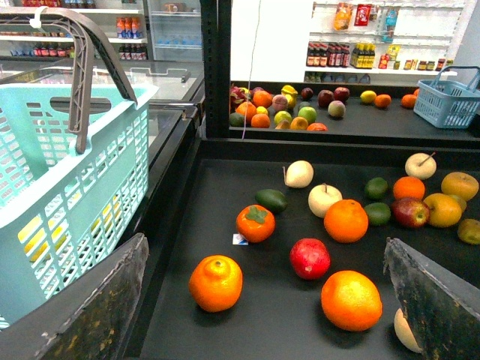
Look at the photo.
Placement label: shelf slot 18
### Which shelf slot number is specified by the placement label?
The placement label specifies shelf slot 18.

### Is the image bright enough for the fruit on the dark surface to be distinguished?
Yes, the scene is lit well enough for the fruit to stand out clearly against the dark surface.

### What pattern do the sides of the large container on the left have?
Rows of slotted openings

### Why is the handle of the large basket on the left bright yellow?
The handle of the large basket on the left is not bright yellow; it is a dark greyish brown.

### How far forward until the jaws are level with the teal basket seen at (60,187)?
14 centimeters.

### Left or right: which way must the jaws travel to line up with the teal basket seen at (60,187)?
Left.

